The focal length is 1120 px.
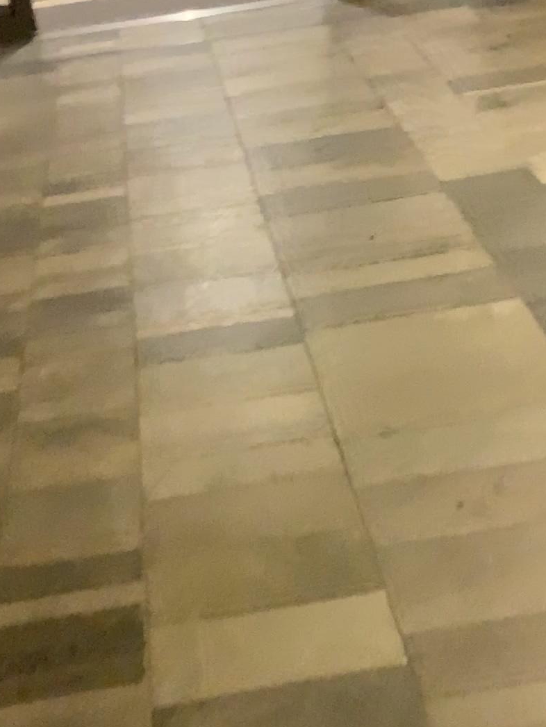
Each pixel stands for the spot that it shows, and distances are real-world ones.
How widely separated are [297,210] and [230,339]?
0.87 metres

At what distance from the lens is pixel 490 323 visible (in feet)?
9.56

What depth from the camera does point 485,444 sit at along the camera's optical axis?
2442 millimetres

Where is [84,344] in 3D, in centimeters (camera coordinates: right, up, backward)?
(-51, 5, -305)

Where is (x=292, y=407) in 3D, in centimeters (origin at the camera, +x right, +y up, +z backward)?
(5, -11, -266)

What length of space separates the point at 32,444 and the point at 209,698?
0.99 m

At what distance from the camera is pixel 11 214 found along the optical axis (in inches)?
157

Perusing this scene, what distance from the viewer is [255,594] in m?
2.08

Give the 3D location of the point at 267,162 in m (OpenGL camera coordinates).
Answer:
(-0.02, 0.73, -4.13)

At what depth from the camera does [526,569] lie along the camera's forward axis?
6.78 ft

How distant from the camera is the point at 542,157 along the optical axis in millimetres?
3888

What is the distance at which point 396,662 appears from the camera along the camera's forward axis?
1888 mm

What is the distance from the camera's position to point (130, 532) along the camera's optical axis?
2.30 metres

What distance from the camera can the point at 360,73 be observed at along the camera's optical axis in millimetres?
5002
